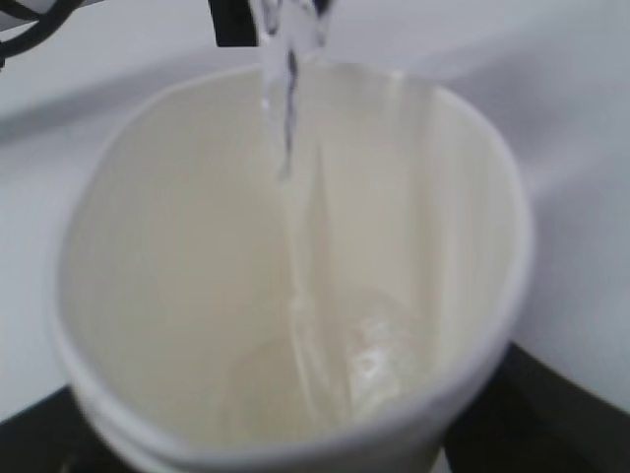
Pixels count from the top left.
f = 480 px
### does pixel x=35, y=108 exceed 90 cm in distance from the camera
no

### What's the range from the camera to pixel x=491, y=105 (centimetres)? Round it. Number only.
30

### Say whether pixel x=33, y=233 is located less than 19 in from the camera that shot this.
yes

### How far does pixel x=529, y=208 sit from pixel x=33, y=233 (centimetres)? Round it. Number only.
27

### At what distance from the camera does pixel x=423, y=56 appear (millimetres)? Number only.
370

